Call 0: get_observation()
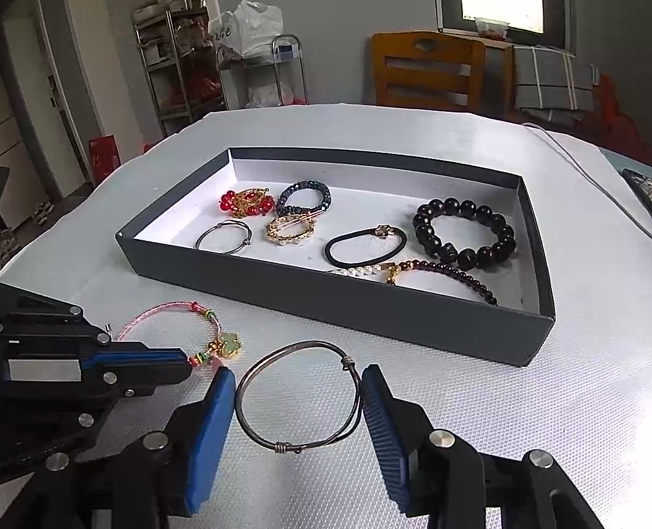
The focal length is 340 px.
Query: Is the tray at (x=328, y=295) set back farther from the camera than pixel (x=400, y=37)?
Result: No
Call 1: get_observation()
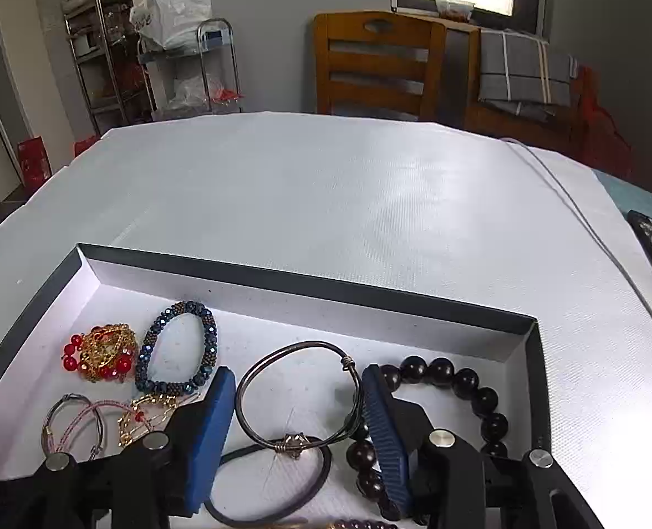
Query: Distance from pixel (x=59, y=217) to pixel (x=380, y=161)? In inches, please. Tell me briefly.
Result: About 14.4 inches, straight-line.
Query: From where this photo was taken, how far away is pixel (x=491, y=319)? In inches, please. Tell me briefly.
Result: 6.2 inches.
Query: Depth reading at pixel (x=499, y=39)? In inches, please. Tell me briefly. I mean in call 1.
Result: 28.8 inches.
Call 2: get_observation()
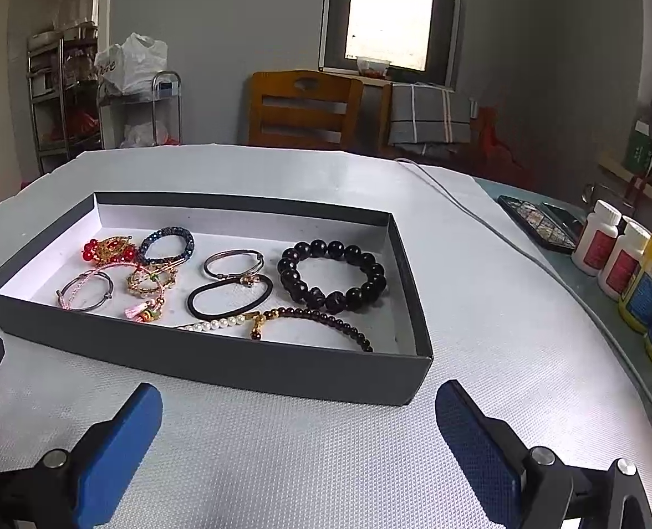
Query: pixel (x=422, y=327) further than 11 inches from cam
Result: No
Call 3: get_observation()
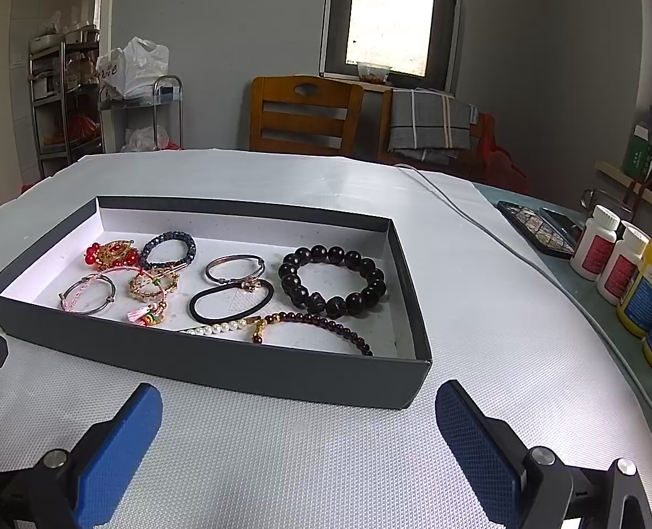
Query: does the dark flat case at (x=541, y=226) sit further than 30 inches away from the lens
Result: No
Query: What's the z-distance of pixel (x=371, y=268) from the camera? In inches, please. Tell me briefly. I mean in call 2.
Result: 10.6 inches or so.
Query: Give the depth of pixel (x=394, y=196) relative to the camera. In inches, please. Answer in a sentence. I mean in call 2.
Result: That's 17.8 inches.
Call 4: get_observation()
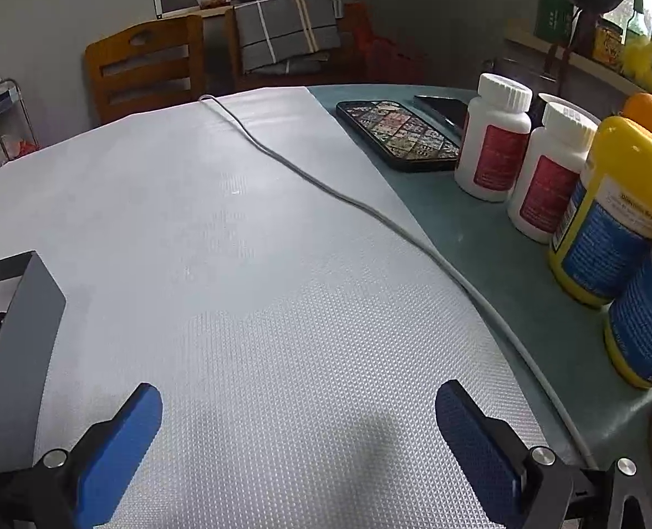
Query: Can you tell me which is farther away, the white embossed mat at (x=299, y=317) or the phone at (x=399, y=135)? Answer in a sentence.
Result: The phone is more distant.
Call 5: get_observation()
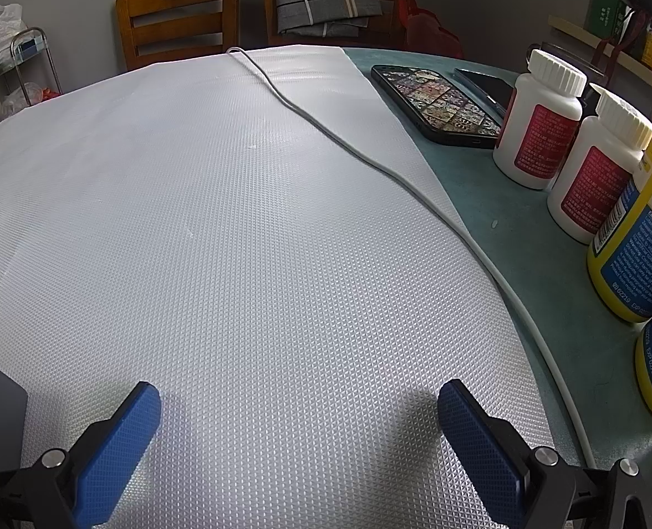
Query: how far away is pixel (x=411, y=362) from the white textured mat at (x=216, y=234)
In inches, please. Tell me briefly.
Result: About 4.2 inches apart.
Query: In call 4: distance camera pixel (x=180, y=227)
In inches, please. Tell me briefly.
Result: Depth: 8.3 inches.
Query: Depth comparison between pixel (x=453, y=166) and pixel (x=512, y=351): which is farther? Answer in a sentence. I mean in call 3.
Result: That's pixel (x=453, y=166).
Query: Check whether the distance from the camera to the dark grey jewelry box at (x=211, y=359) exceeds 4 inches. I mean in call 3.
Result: Yes
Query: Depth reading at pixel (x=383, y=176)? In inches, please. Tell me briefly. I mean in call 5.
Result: About 7.8 inches.
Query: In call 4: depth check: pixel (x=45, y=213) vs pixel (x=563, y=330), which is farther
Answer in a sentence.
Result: Pixel (x=45, y=213) is more distant.
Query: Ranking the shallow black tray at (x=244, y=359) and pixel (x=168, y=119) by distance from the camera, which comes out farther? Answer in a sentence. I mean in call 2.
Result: Pixel (x=168, y=119) is deeper.
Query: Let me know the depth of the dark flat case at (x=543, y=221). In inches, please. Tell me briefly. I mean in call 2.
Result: About 17.9 inches.
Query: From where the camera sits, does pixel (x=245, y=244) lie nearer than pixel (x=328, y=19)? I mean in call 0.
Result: Yes
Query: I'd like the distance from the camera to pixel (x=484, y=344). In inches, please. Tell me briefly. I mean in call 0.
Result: Approximately 6.4 inches.
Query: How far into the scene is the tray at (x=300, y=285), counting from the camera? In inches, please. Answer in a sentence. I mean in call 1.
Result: I'd say 6.9 inches.
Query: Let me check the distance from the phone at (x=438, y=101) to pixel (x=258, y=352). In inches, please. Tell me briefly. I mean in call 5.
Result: Just about 10.1 inches.
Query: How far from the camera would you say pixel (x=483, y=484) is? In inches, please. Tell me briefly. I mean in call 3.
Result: Estimated at 2.7 inches.
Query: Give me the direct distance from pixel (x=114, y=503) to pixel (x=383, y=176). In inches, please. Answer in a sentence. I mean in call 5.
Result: I get 7.9 inches.
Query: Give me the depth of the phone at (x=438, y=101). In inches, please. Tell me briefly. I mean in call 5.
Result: Maybe 10.4 inches.
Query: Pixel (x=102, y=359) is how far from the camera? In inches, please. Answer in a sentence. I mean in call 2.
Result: It's roughly 6.6 inches from the lens.
